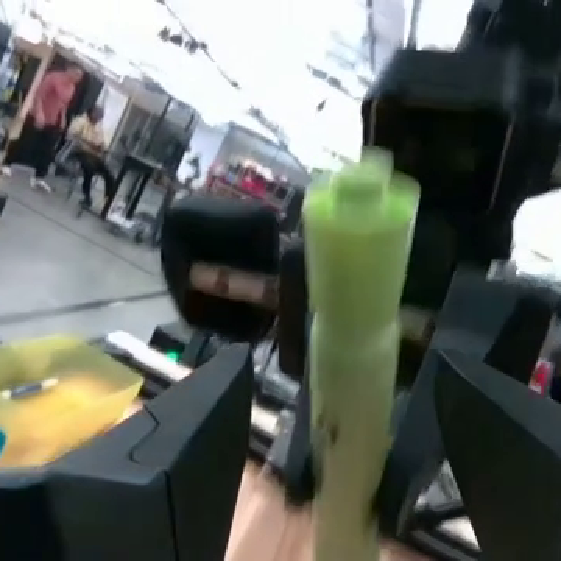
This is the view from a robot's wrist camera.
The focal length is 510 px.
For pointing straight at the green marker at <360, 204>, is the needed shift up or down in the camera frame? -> Up.
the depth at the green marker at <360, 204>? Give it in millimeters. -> 87 millimeters.
